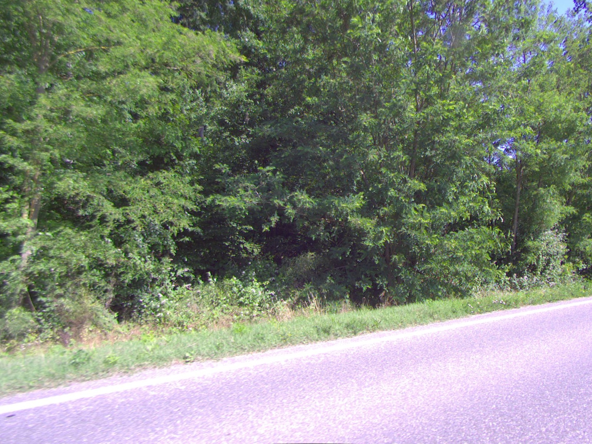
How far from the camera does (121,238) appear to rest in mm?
9883

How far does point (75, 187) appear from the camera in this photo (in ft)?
24.1

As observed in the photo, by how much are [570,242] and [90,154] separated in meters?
17.4

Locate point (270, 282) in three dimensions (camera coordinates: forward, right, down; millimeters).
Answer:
(10290, -714, 1622)

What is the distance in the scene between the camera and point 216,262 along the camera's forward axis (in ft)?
40.9

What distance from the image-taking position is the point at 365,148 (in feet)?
31.6

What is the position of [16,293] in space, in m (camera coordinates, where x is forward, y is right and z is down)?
(7.72, -5.66, 1.41)

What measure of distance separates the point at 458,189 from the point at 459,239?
1795 mm

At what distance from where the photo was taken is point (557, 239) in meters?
14.5

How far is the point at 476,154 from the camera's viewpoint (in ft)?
32.0

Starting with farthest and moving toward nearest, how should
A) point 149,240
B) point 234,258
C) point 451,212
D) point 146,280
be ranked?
point 234,258
point 146,280
point 149,240
point 451,212

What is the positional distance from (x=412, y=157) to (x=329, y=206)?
3.38m

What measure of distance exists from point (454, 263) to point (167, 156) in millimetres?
9488

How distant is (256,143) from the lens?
13010 millimetres

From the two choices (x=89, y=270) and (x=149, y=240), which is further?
(x=149, y=240)

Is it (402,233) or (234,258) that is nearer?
(402,233)

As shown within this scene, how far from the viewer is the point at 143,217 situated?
26.2 ft

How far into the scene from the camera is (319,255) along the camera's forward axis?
36.2 ft

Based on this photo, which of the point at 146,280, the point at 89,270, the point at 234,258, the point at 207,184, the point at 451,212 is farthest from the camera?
the point at 234,258

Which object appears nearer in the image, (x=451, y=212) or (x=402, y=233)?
(x=451, y=212)

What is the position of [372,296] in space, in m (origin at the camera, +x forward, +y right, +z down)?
(12.18, 2.59, 2.41)

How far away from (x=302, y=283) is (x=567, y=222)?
12.5m

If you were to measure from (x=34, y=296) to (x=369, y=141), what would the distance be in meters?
9.73
